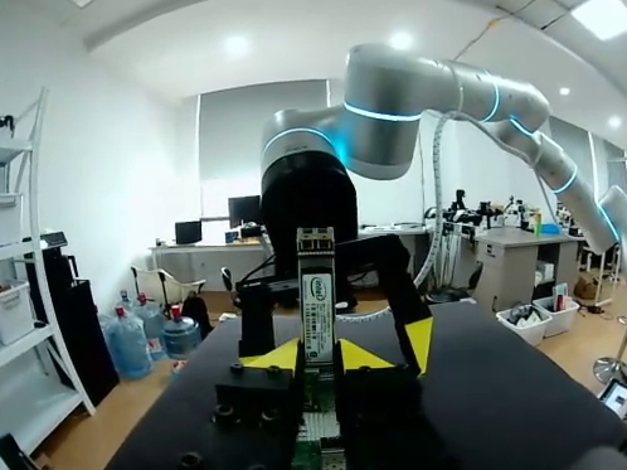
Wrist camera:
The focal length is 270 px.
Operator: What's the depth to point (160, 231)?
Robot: 103.2 in
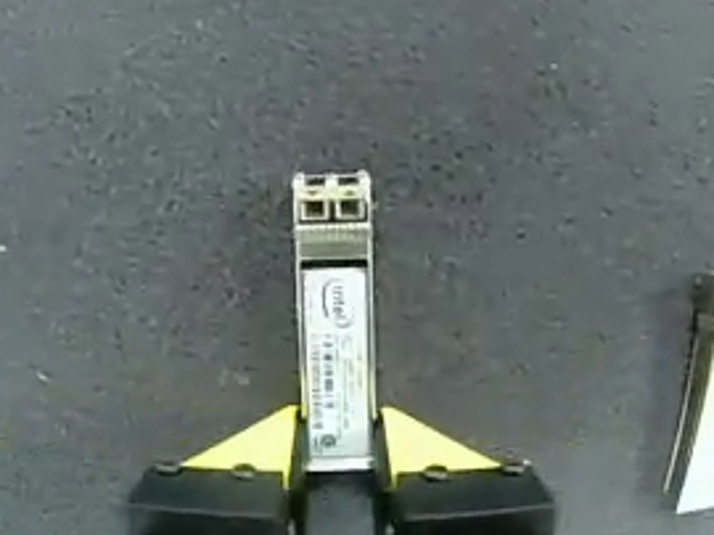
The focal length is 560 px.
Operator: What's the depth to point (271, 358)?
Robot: 4.3 in
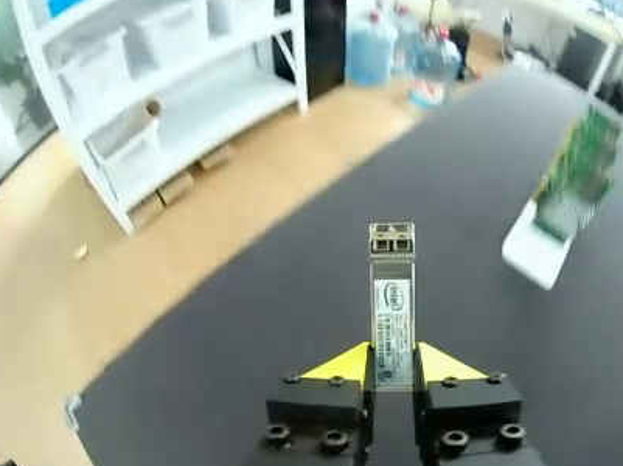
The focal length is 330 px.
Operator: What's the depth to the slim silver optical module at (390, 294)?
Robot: 3.9 in
